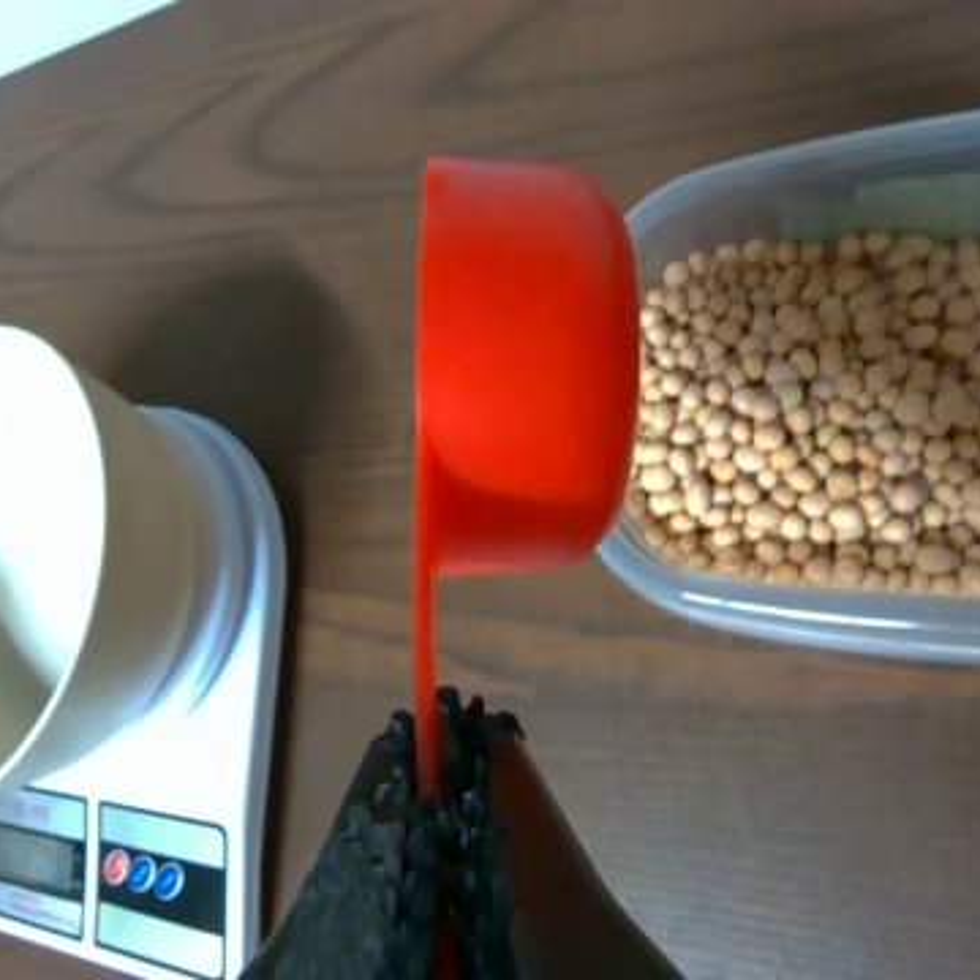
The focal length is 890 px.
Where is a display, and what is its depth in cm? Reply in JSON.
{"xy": [31, 858], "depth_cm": 36.4}
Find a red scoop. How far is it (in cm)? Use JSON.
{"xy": [526, 300], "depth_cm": 10.2}
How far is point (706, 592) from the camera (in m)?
0.205
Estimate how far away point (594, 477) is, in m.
0.105
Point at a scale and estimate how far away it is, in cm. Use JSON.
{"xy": [115, 872], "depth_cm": 34.0}
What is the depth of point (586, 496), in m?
0.105
